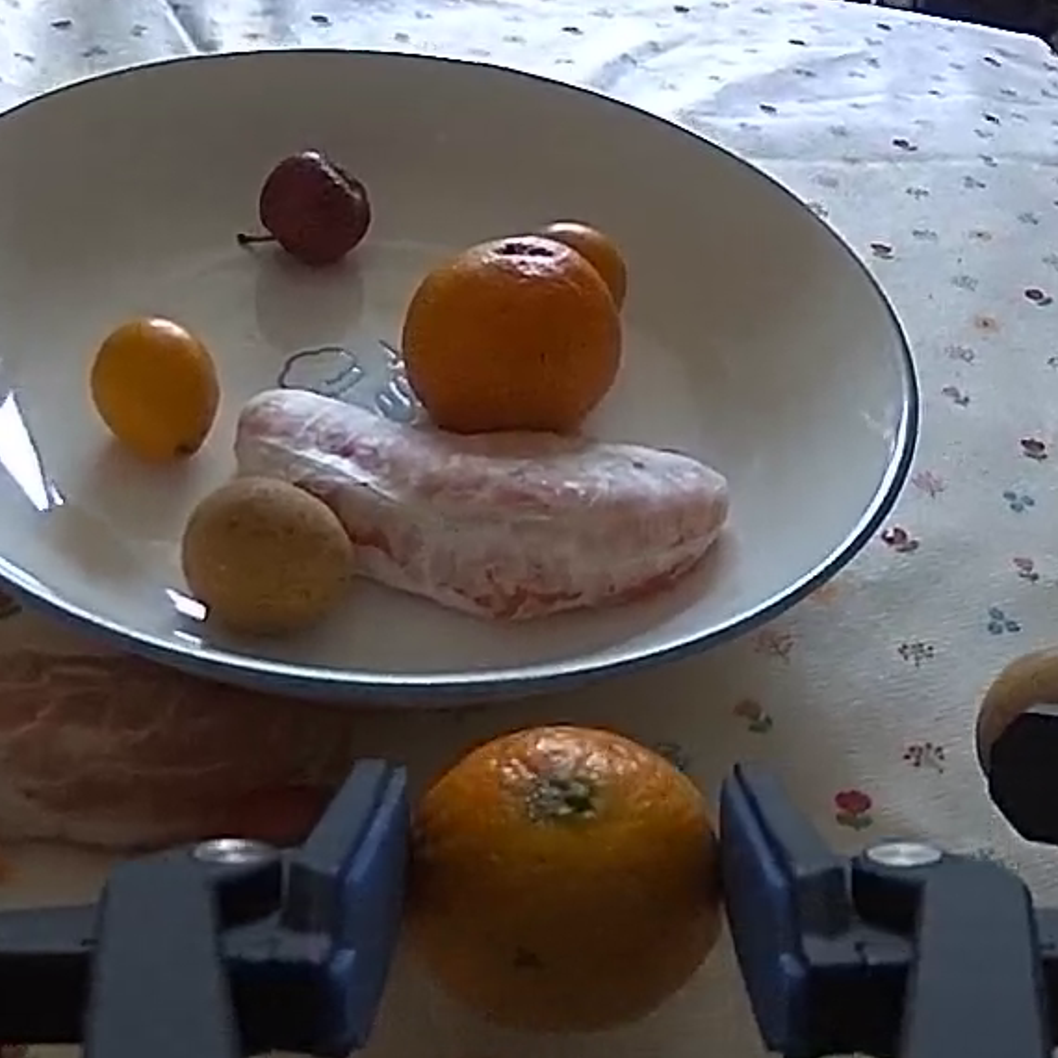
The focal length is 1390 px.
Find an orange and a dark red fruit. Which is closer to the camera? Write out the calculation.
Orange: at (561, 878), depth ≈ 13.0 cm
Dark red fruit: at (314, 205), depth ≈ 30.1 cm
Depths: 13.0 < 30.1
Closer to the camera: orange
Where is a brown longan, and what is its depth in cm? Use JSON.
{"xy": [1044, 687], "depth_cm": 18.3}
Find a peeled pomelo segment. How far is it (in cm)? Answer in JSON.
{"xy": [496, 511], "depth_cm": 22.8}
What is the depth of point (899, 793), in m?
0.229
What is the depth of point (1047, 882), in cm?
21.7
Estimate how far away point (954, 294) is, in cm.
36.5
